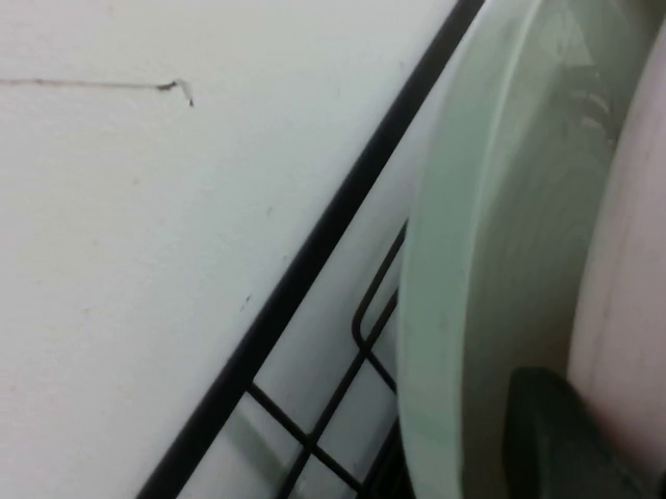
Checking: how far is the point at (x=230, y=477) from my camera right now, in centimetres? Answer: 23.6
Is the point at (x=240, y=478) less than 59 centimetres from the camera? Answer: yes
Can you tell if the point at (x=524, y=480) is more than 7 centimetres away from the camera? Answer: yes
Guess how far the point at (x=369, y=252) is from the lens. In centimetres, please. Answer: 27.1
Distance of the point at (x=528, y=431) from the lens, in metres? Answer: 0.099
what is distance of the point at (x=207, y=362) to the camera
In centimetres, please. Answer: 21.1
